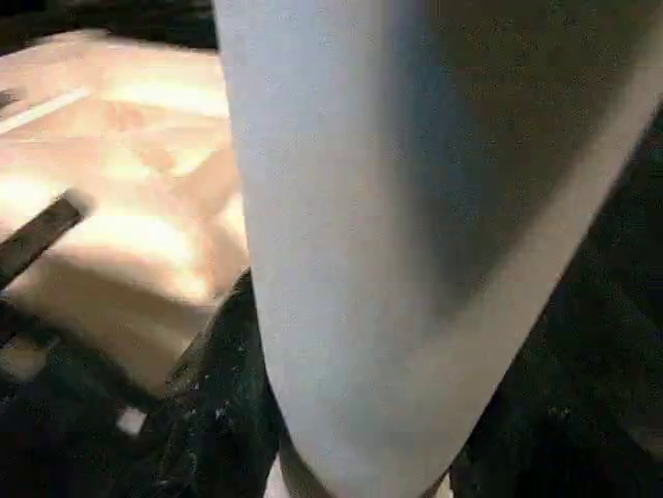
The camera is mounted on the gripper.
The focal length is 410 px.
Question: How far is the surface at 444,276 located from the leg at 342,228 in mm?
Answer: 14 millimetres

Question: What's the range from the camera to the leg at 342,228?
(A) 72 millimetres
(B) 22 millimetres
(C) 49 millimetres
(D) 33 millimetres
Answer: C

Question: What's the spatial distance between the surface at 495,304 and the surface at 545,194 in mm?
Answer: 17 millimetres

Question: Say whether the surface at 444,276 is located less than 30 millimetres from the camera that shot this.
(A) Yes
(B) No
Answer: B

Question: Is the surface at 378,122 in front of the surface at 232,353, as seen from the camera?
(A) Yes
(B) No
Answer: A

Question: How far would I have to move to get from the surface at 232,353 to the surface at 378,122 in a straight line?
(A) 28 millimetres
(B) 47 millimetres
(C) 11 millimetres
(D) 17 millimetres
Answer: B

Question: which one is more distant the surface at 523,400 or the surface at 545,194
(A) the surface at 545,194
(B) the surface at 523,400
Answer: B

